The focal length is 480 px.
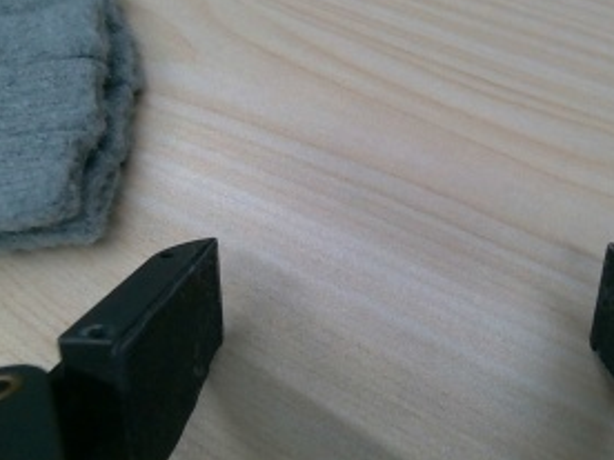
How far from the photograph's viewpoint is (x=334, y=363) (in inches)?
3.99

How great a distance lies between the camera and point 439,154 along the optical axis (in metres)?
0.12

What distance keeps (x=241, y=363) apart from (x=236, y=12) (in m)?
0.11

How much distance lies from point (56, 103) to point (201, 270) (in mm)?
73

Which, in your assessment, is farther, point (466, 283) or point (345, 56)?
point (345, 56)

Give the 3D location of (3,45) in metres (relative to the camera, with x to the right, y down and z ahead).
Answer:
(-0.081, -0.049, 0.138)

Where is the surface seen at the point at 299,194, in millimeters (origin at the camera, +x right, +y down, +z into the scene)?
(-2, -9, 122)

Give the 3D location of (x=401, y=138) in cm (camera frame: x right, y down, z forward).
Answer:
(2.6, -2.4, 12.8)

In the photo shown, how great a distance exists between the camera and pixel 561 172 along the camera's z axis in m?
0.12

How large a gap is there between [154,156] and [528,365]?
0.10 meters

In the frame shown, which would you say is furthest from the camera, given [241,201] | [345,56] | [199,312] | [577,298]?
[345,56]

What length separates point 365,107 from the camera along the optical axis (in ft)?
0.44

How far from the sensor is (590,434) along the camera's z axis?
0.09 metres

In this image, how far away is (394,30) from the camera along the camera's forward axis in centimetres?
14.8

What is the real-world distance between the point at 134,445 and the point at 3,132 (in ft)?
0.31

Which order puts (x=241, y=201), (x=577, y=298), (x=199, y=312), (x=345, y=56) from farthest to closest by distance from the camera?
(x=345, y=56)
(x=241, y=201)
(x=577, y=298)
(x=199, y=312)

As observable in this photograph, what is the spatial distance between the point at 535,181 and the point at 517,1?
7.1 cm

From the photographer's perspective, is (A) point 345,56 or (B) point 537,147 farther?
(A) point 345,56

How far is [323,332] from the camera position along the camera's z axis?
0.10 metres

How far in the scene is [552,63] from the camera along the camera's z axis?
5.38 inches

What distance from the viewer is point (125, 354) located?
5.8cm

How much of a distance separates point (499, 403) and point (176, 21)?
14.4 centimetres

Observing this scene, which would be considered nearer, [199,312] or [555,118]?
[199,312]
